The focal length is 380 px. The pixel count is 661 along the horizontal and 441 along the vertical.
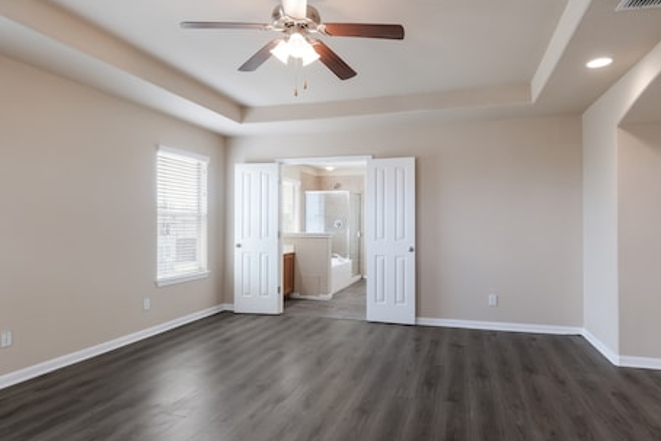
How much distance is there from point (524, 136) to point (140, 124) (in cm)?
444

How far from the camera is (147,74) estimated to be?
366 cm

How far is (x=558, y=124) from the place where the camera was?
441cm

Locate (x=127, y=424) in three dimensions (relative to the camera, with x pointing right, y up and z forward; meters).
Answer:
(-1.30, -1.32, 2.50)

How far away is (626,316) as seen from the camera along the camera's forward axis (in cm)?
332

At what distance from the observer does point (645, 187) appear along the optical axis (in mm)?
3289

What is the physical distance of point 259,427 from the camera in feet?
8.00

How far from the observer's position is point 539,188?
14.6 ft

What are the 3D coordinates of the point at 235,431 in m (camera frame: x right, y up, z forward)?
(-0.59, -1.33, 2.39)

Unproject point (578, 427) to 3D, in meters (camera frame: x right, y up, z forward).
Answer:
(1.60, -1.33, 2.34)

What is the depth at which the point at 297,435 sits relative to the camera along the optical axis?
2.33 metres

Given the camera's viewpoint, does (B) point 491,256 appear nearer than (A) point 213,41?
No

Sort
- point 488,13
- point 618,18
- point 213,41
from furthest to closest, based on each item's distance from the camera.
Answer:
point 213,41 → point 488,13 → point 618,18

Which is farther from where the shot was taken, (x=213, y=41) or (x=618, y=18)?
(x=213, y=41)

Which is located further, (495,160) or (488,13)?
(495,160)

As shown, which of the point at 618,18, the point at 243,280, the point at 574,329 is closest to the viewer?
the point at 618,18

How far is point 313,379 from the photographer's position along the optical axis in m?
3.21

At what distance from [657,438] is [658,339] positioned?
4.75 feet

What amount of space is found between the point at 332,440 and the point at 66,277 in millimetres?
2879

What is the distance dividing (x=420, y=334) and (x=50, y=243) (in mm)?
3843

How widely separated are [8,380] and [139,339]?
126cm

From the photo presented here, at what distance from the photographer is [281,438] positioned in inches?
90.4

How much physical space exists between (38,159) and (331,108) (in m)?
2.95
